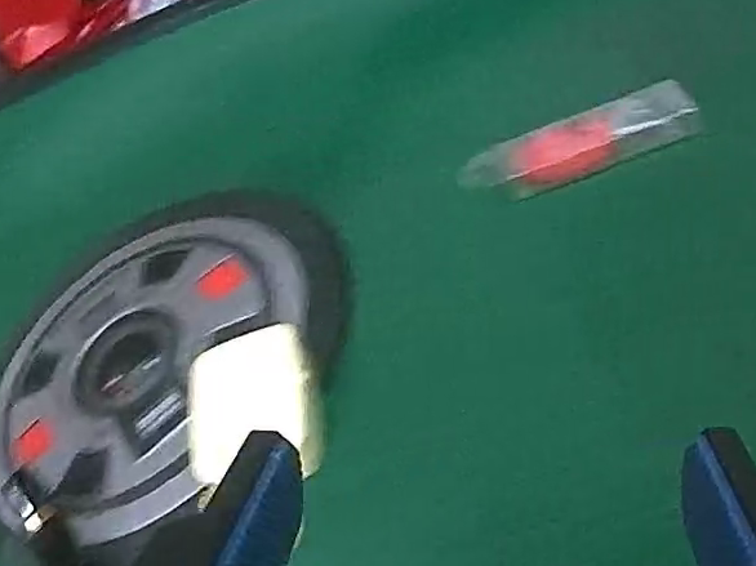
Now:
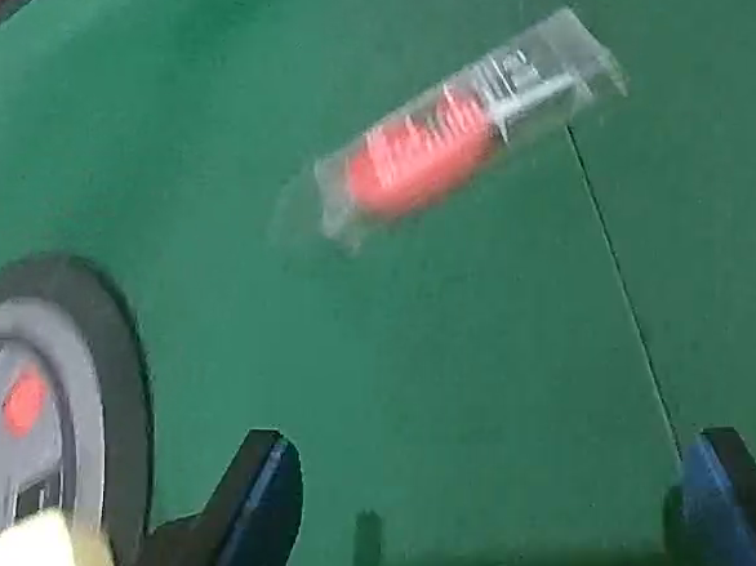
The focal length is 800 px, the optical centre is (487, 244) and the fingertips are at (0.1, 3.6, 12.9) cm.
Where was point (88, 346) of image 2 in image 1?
[293, 248]
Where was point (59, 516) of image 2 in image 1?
[287, 330]
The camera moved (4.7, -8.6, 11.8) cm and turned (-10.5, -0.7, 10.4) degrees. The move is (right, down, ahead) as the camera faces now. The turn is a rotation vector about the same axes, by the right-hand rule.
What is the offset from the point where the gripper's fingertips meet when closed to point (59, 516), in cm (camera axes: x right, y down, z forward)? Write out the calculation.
Match in image 1: (287, 330)
Lens distortion: too large to triangulate
Depth by eye ≈ 19.1 cm
Right of the camera ≈ -12.0 cm
Down from the camera ≈ 7.6 cm
Offset = (right, down, depth) − fingertips = (-12.0, 7.6, 19.1) − (0.1, 3.6, 12.9) = (-12.1, 4.0, 6.2) cm
Between the fingers? no
